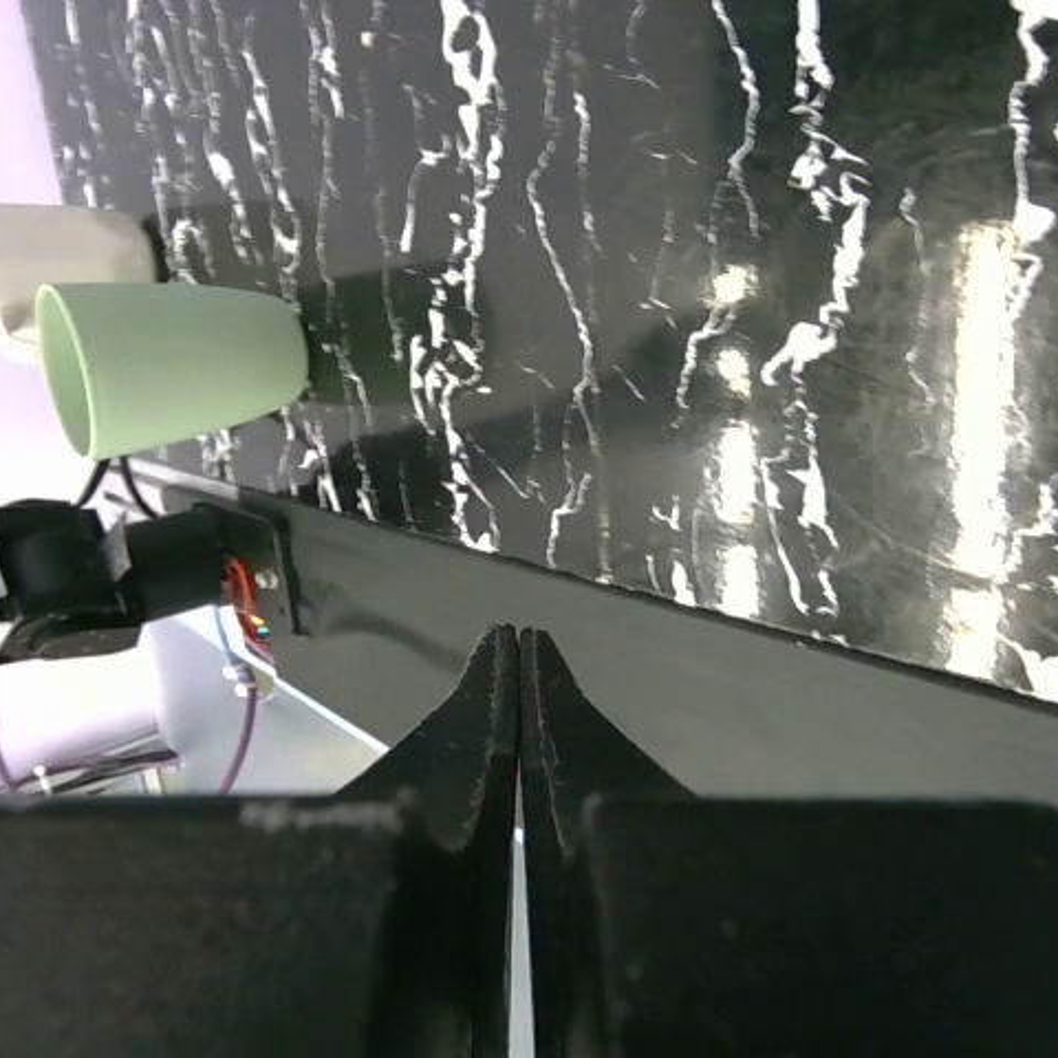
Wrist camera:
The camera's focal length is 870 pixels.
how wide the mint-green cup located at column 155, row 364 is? 70 mm.
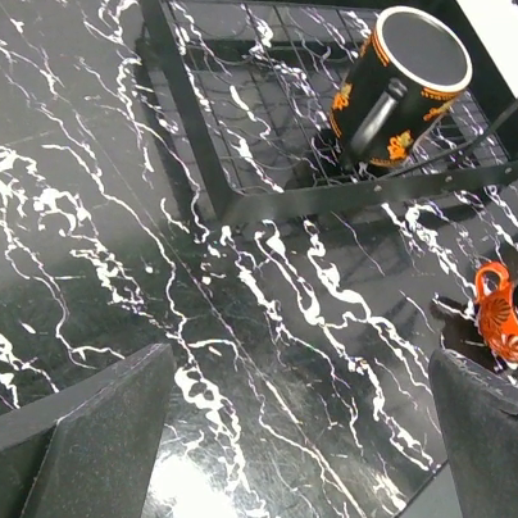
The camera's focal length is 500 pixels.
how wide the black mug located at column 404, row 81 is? 97 mm.
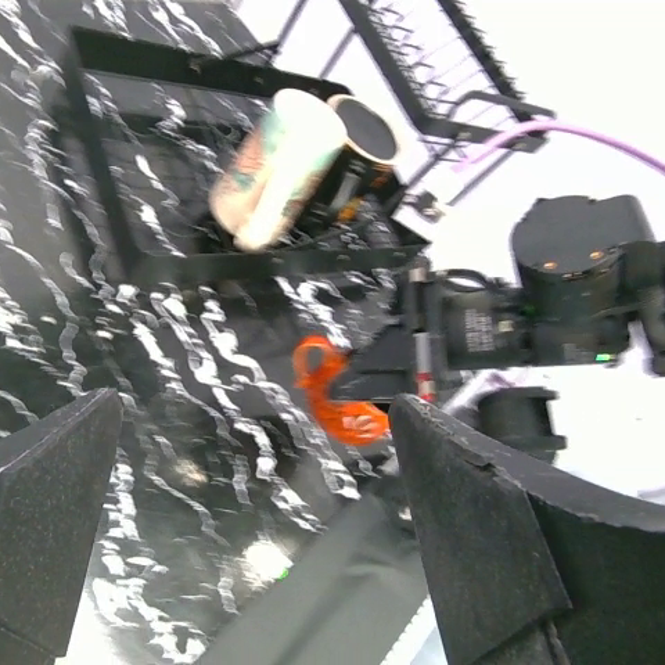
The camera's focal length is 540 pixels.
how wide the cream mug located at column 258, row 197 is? 87 mm.
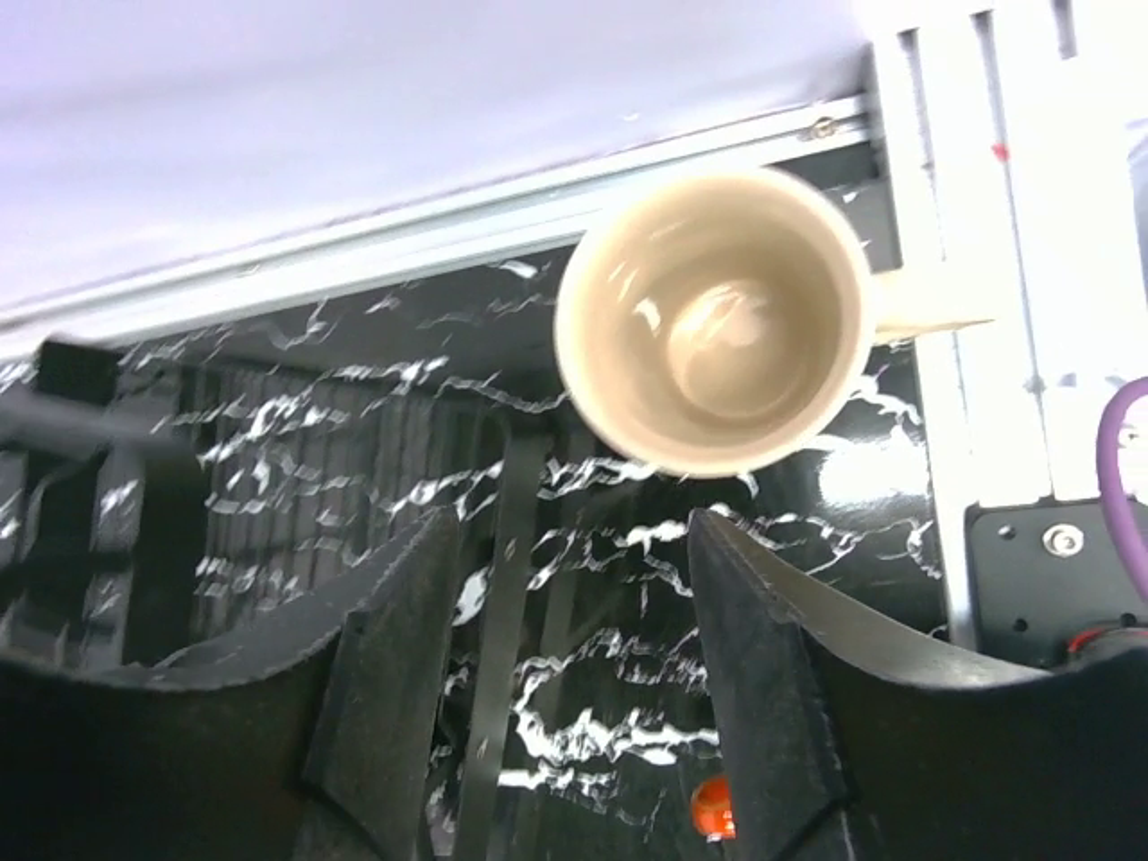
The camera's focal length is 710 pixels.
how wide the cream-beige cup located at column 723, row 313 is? 94 mm.
